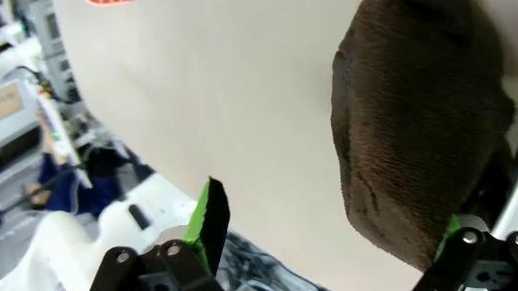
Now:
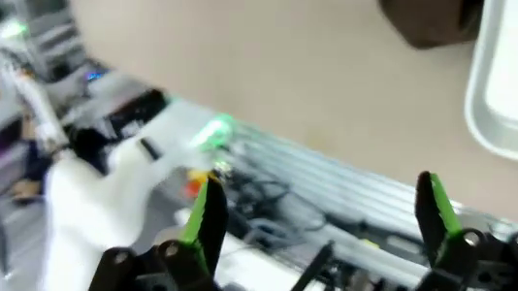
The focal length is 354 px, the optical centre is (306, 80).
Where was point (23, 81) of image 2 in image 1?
[43, 98]
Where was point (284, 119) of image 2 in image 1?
[262, 235]
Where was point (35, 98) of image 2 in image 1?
[52, 115]
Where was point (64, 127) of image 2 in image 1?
[78, 148]
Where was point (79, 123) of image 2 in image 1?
[95, 143]
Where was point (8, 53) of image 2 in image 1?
[29, 70]
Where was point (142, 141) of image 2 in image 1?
[130, 208]
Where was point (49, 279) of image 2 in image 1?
out of view
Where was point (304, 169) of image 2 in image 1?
hidden
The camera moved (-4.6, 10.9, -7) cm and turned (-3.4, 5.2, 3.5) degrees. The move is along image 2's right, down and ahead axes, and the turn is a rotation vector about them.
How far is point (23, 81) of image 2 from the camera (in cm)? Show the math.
Match in image 1: (43, 98)
Lens distortion: too large to triangulate
Depth ≈ 169.7 cm
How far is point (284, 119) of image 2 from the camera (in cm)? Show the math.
Match in image 1: (262, 235)
Lens distortion: too large to triangulate
Depth ≈ 45.1 cm
